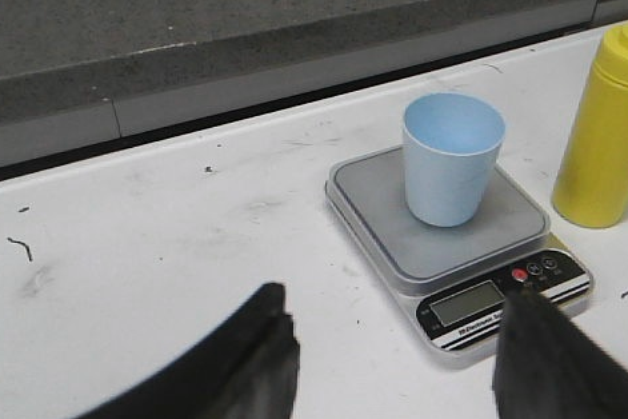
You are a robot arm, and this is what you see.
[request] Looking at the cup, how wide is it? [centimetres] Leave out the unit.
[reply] 6.6
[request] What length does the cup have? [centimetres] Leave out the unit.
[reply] 10.0
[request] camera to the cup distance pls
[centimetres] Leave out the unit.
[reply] 50.9
